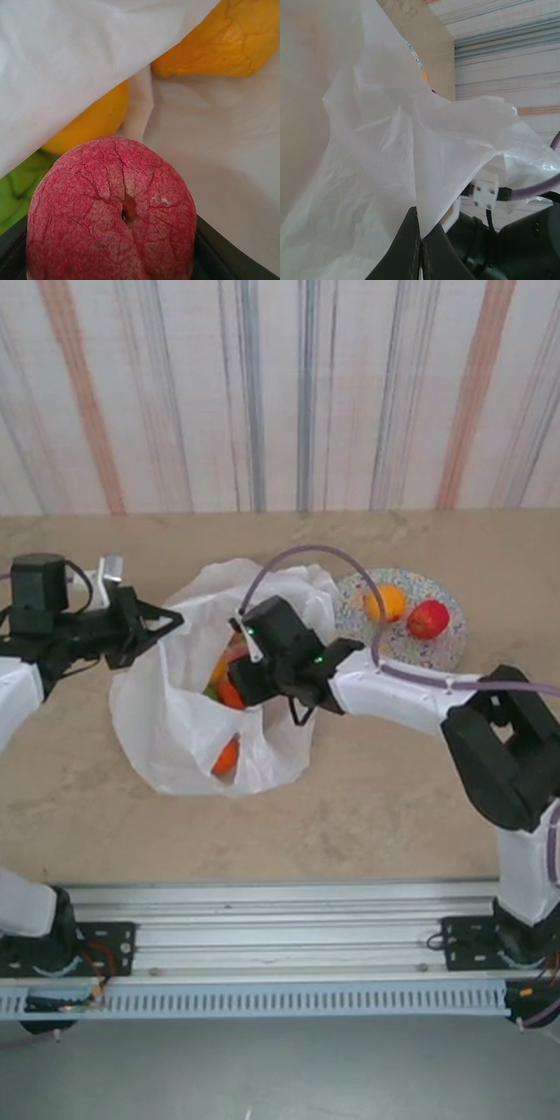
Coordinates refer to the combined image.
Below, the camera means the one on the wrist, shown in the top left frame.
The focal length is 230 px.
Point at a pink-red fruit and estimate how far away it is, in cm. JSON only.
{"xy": [111, 213], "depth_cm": 6.9}
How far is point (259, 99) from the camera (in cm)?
17.5
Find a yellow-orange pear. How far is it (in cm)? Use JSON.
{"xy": [222, 35], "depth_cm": 13.7}
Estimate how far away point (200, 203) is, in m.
0.16
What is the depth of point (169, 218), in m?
0.07
